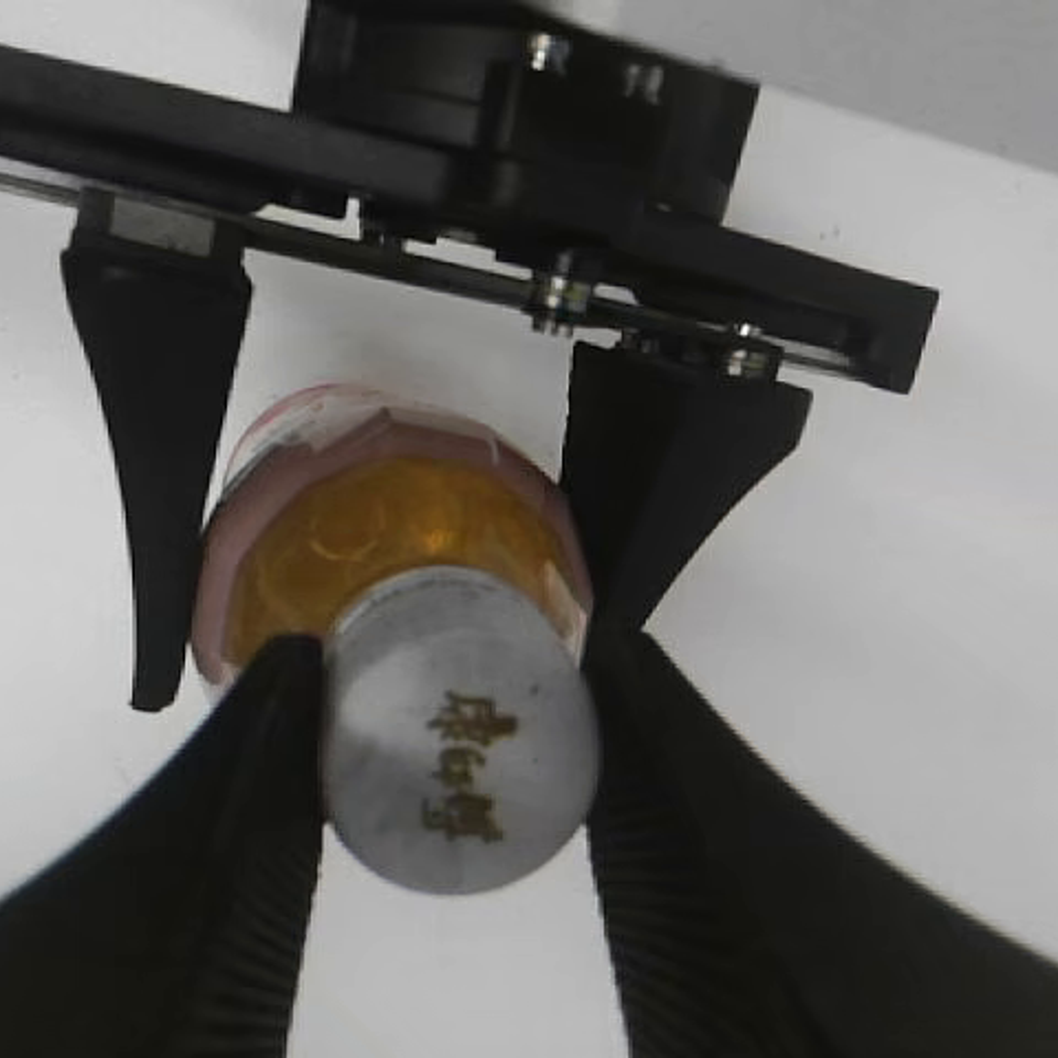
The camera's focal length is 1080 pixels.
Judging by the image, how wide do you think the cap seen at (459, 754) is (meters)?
0.03m
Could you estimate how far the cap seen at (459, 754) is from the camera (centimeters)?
11cm
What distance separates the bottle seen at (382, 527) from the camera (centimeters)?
15cm
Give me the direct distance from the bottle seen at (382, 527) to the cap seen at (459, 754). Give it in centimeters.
5cm
